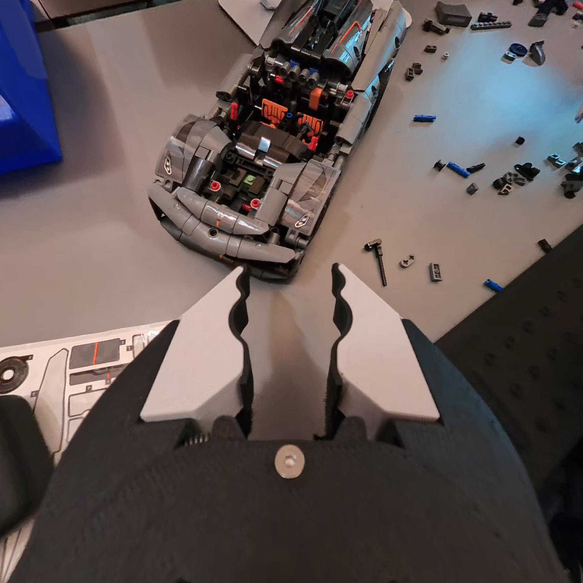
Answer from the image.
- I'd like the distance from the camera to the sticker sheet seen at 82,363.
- 16.8 centimetres
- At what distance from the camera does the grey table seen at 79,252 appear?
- 19.4 centimetres
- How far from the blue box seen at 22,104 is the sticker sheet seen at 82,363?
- 19.3 centimetres
